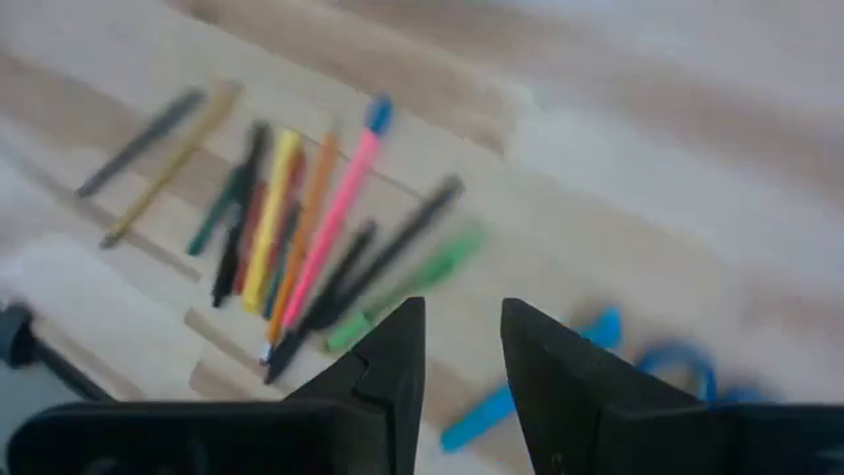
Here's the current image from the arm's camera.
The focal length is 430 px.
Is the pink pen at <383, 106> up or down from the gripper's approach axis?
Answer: For pointing at the pink pen at <383, 106>, the required vertical shift in the gripper's own frame is up.
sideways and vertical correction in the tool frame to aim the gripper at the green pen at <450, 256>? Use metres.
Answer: The alignment correction needed for the green pen at <450, 256> in gripper coordinates is 0.006m right and 0.048m down.
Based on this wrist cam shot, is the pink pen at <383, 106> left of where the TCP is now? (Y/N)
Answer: Y
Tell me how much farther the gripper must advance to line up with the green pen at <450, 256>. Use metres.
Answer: The gripper's remaining advance to be level with the green pen at <450, 256> is 0.153m.
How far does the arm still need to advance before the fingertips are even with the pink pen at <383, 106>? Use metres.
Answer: Along the gripper's pointing direction, the pink pen at <383, 106> lies ahead of the fingertips by 0.201m.
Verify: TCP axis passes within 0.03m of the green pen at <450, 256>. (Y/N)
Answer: N
